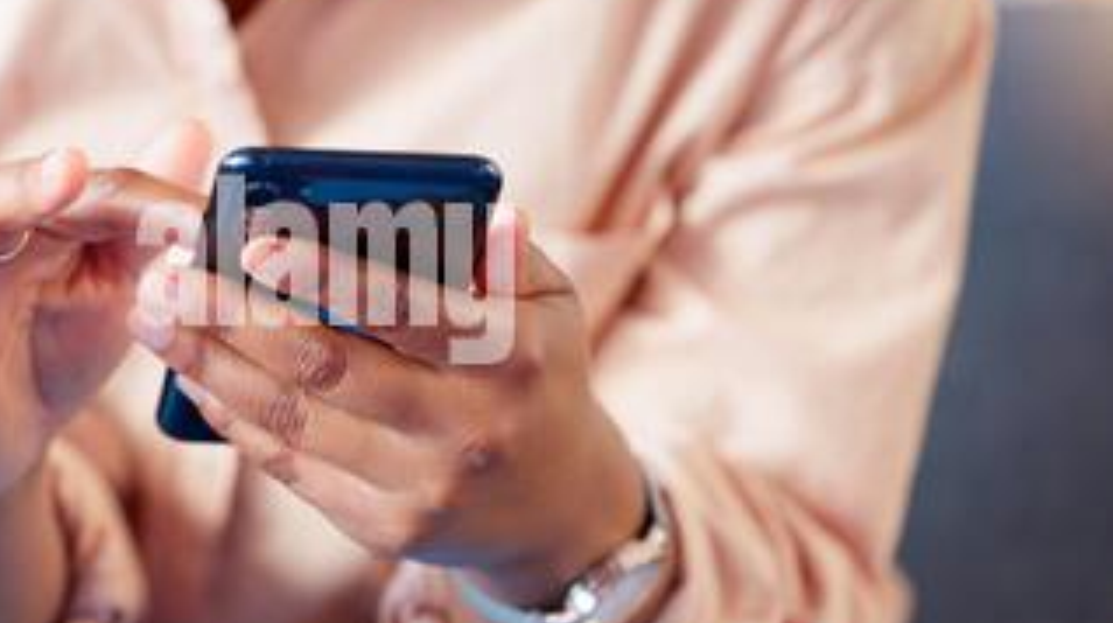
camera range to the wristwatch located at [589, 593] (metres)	0.828
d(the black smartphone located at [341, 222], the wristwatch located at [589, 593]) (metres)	0.186
